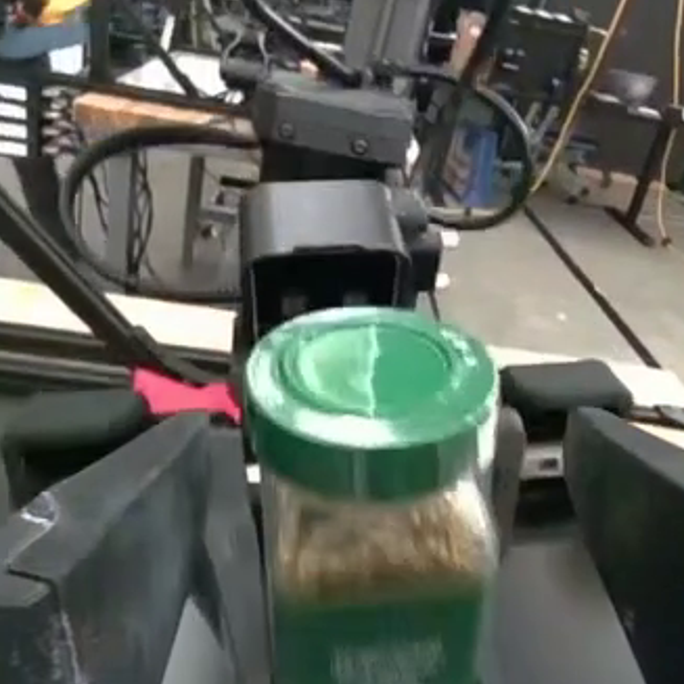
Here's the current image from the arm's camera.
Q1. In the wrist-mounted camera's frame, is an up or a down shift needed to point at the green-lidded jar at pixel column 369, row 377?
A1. up

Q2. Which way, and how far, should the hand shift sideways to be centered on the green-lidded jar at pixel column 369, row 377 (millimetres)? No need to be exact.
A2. left 6

